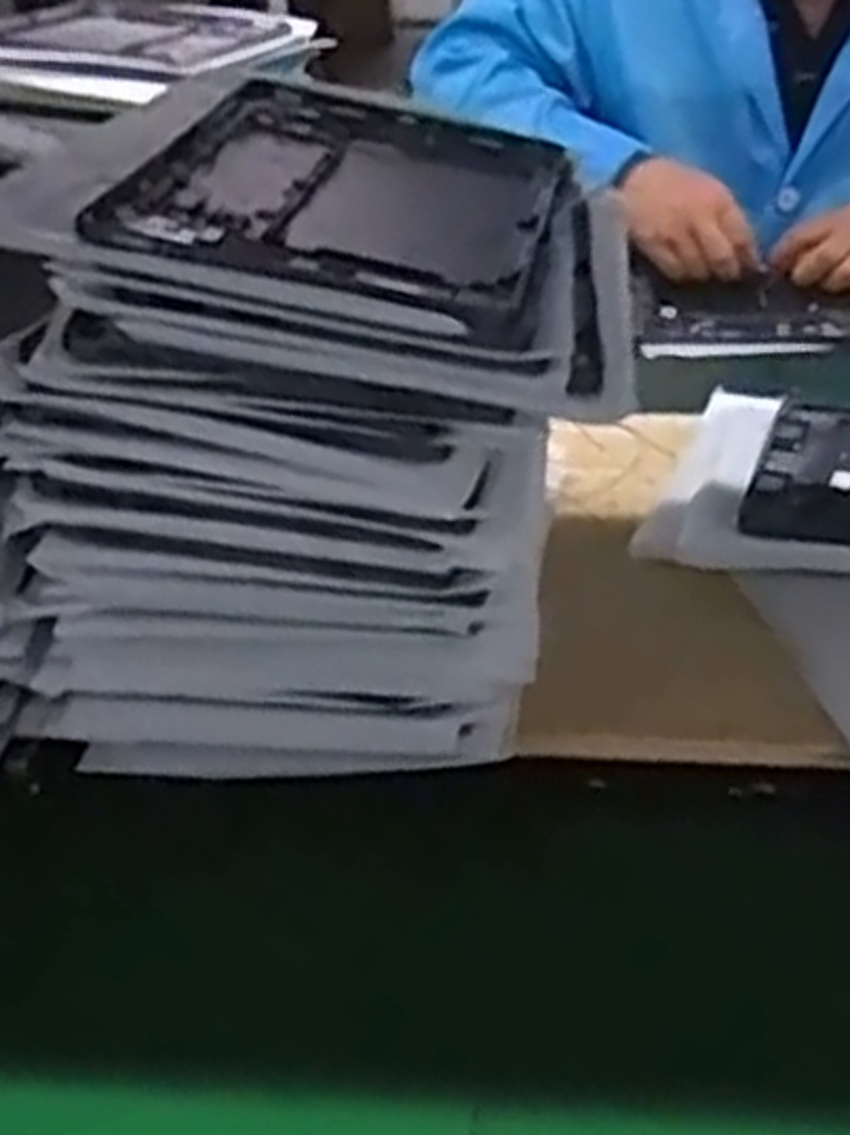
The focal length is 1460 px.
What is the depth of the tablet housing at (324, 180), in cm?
67.7
